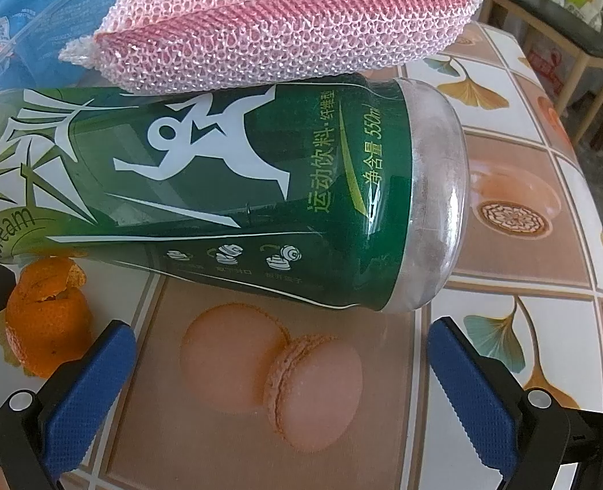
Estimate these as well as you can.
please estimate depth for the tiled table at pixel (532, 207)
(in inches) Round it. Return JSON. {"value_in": 6}
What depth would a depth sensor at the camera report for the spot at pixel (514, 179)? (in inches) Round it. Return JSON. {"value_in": 6}
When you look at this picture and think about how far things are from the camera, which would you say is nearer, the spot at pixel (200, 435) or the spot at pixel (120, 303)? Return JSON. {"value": "spot at pixel (200, 435)"}
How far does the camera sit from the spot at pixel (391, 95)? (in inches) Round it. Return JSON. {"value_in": 3}
